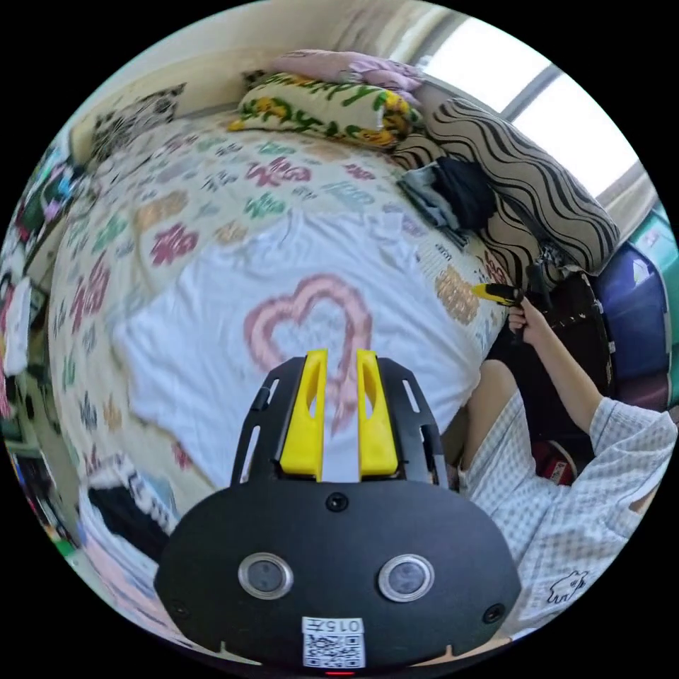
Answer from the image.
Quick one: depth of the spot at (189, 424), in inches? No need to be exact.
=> about 11 in
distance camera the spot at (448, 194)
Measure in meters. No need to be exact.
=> about 0.57 m
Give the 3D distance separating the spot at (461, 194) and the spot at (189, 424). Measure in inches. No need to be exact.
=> about 42 in
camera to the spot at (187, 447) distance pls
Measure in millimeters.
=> about 266 mm
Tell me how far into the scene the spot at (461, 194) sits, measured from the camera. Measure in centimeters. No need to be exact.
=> about 55 cm
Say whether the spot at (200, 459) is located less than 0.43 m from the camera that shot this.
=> yes
